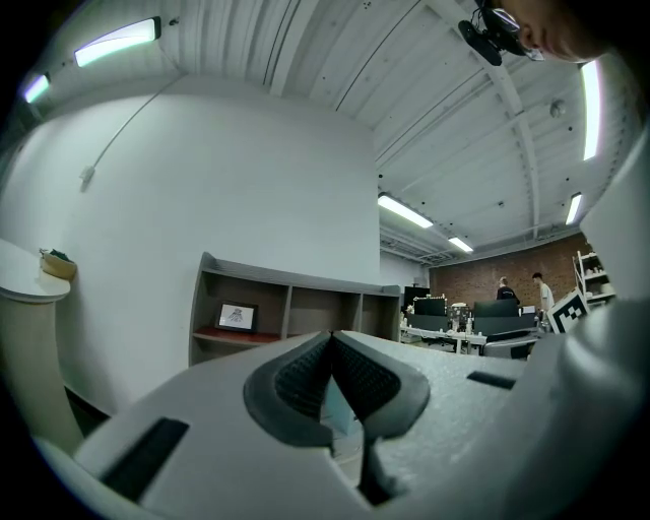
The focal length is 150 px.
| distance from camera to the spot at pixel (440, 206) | 8 feet. |
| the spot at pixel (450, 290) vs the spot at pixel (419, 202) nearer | The spot at pixel (419, 202). |
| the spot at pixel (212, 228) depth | 2 feet. |
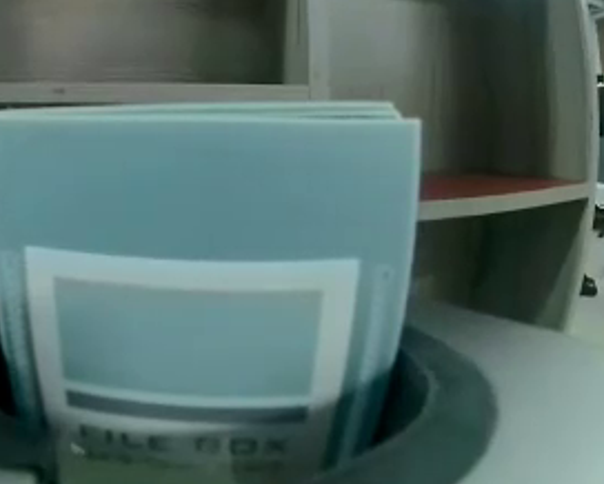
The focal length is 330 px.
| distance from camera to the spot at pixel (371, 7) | 1 foot. |
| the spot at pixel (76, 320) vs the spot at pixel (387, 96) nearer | The spot at pixel (76, 320). |
